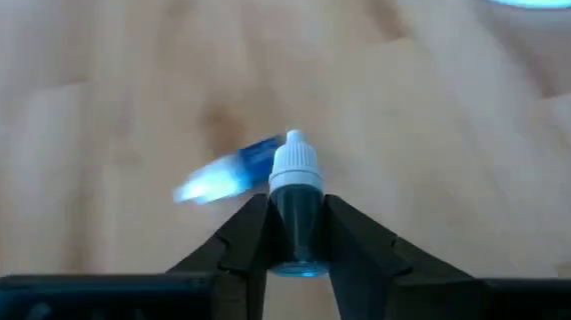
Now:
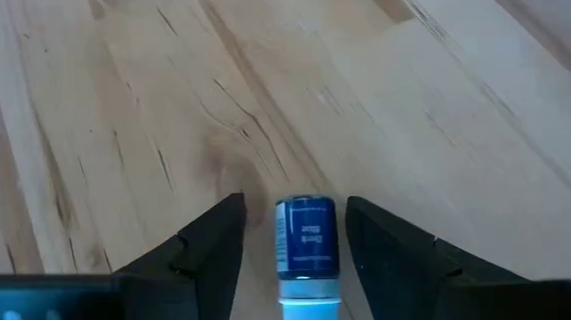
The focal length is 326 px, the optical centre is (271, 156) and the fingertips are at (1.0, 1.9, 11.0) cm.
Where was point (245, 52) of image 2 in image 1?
[263, 48]
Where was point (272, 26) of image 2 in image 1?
[291, 32]
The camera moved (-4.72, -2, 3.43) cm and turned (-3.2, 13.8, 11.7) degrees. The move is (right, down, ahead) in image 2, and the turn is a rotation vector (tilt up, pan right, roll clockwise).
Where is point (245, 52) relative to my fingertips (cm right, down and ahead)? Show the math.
In image 1: (263, 48)
Lens distortion: small
Without the rotation = (263, 48) rotated by (3.2, -13.8, -11.7) degrees = (156, 35)
Disparity in x = 156 − 245 = -89 px
Pixels from centre = 156 − 271 = -115 px
Depth = (focal length × move right − pixels from centre × move ahead) ÷ disparity = (326 × (-4.72) − (-115) × 3.43) ÷ (-89) = (-1538.72 − (-394.45)) ÷ (-89) = -1144.27 ÷ (-89) = 12.9 cm
Right of the camera = (x − centre x) × depth ÷ focal length = (245 − 271) × 12.9 ÷ 326 = -1.0 cm
Down from the camera = (y − centre y) × depth ÷ focal length = (52 − 156) × 12.9 ÷ 326 = -4.1 cm
Offset = (right, down, depth) − fingertips = (-1.0, -4.1, 12.9) − (1.0, 1.9, 11.0) = (-2.0, -6.0, 1.9) cm
Between the fingers? no
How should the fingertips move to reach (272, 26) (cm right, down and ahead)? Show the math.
In image 1: (291, 32)
Lens distortion: small
Without the rotation = (291, 32) rotated by (3.2, -13.8, -11.7) degrees = (183, 14)
Disparity in x = 183 − 272 = -89 px
Pixels from centre = 183 − 271 = -88 px
Depth = (focal length × move right − pixels from centre × move ahead) ÷ disparity = (326 × (-4.72) − (-88) × 3.43) ÷ (-89) = (-1538.72 − (-301.84)) ÷ (-89) = -1236.88 ÷ (-89) = 13.9 cm
Right of the camera = (x − centre x) × depth ÷ focal length = (272 − 271) × 13.9 ÷ 326 = 0.0 cm
Down from the camera = (y − centre y) × depth ÷ focal length = (26 − 156) × 13.9 ÷ 326 = -5.5 cm
Offset = (right, down, depth) − fingertips = (0.0, -5.5, 13.9) − (1.0, 1.9, 11.0) = (-1.0, -7.4, 2.9) cm
Between the fingers? no
